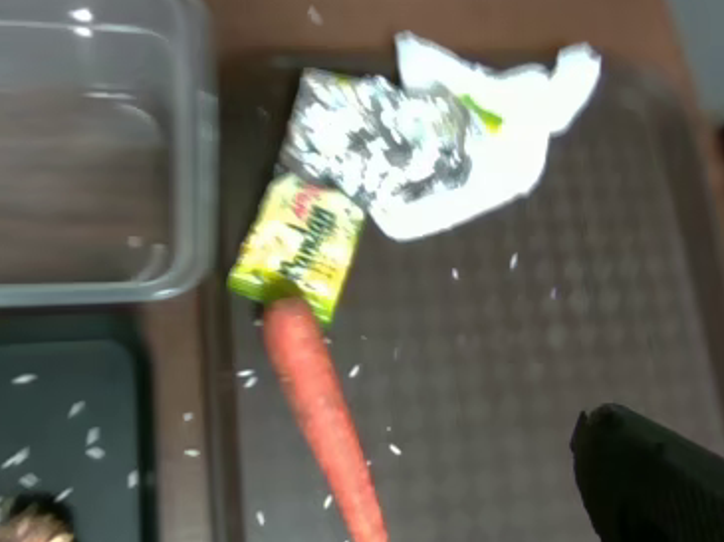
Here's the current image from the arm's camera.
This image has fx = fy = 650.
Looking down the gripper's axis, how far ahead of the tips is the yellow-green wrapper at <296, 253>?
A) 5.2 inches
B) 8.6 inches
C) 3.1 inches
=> B
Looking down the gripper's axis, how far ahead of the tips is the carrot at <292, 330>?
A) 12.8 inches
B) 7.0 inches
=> B
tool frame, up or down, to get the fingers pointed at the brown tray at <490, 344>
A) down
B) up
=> A
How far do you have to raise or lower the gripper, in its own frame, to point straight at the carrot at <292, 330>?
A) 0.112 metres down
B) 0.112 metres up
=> A
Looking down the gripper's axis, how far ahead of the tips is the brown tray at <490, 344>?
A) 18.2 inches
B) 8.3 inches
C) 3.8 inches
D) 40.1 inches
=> B
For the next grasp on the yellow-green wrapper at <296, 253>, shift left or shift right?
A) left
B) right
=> B
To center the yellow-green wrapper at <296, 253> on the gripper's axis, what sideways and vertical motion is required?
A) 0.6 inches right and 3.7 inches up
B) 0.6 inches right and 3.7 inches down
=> B
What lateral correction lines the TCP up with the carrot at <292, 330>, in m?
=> 0.012 metres right
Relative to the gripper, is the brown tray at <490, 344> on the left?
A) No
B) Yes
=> A
